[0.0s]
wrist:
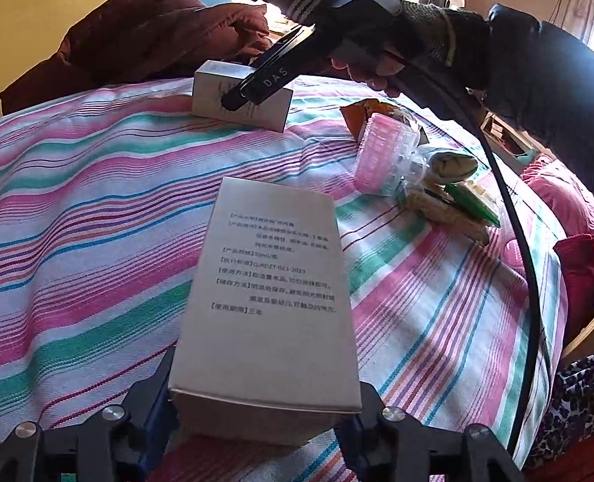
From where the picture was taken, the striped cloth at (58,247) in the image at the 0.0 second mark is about 5 in away.
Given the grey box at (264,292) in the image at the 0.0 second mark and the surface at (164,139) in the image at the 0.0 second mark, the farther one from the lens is the surface at (164,139) in the image at the 0.0 second mark.
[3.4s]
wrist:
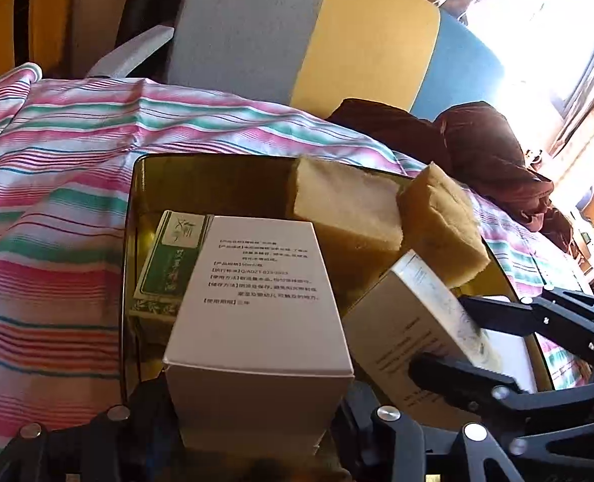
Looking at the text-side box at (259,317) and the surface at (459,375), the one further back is the surface at (459,375).
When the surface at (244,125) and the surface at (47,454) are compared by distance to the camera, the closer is the surface at (47,454).
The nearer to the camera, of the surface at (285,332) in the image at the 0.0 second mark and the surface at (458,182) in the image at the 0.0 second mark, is the surface at (285,332) in the image at the 0.0 second mark.
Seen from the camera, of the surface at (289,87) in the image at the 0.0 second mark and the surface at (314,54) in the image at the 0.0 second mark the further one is the surface at (289,87) in the image at the 0.0 second mark.
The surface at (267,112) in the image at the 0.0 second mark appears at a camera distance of 11 in.
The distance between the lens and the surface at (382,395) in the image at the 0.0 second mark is 5 in.
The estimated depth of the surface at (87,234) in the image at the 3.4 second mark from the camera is 7 in.
